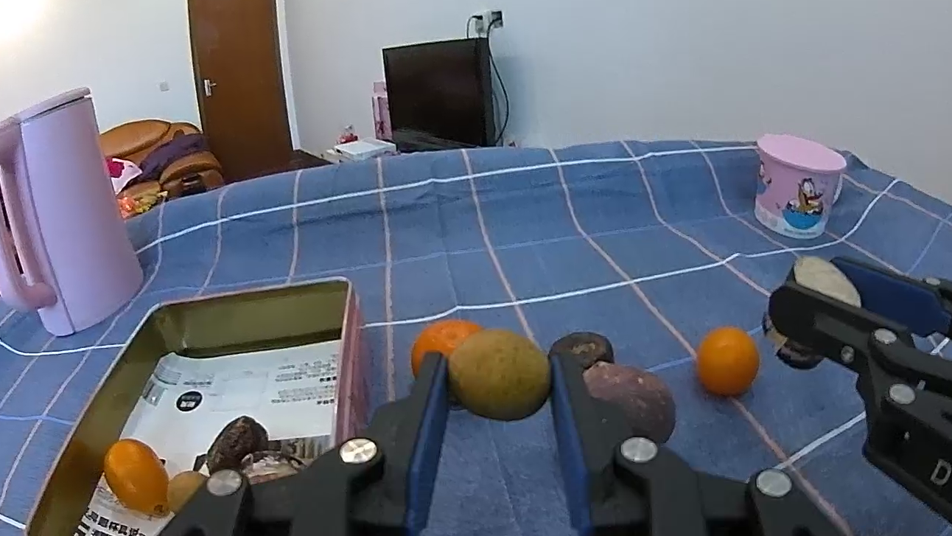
the round yellow-green fruit at 497,367 is the destination; in depth from the camera, the purple-brown fruit at 641,394 goes closer
Which way the round yellow-green fruit at 497,367 moves to reach the purple-brown fruit at 641,394, left or right in the image: right.
